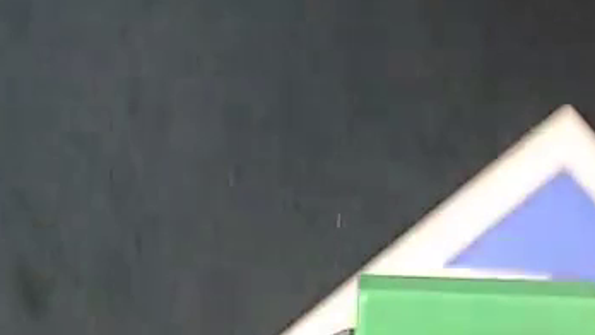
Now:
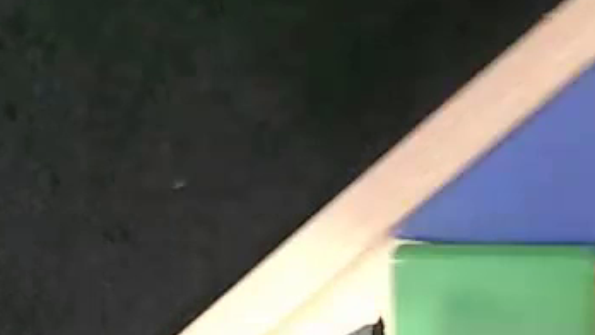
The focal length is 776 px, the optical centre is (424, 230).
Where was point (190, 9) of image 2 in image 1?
[368, 110]
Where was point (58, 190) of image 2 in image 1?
[267, 216]
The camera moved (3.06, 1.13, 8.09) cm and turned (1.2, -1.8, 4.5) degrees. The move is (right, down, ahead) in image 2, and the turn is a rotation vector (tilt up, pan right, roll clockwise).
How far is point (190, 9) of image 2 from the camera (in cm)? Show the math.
Same point in image 1: (368, 110)
Lens distortion: small
Corrected for the turn = (368, 110) rotated by (-1.2, 1.8, -4.5) degrees = (384, 131)
Disparity in x = 384 - 190 = 194 px
Pixels from centre = 384 - 424 = -40 px
Depth = (focal length * move right - pixels from centre * move ahead) / disparity = (776 * 3.06 - (-40) * 8.09) / 194 = (2374.56 - (-323.6)) / 194 = 2698.16 / 194 = 13.9 cm
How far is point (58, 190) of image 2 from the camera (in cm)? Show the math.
Same point in image 1: (267, 216)
Lens distortion: small
Corrected for the turn = (267, 216) rotated by (-1.2, 1.8, -4.5) degrees = (292, 244)
Disparity in x = 292 - 58 = 234 px
Pixels from centre = 292 - 424 = -132 px
Depth = (focal length * move right - pixels from centre * move ahead) / disparity = (776 * 3.06 - (-132) * 8.09) / 234 = (2374.56 - (-1067.88)) / 234 = 3442.44 / 234 = 14.7 cm
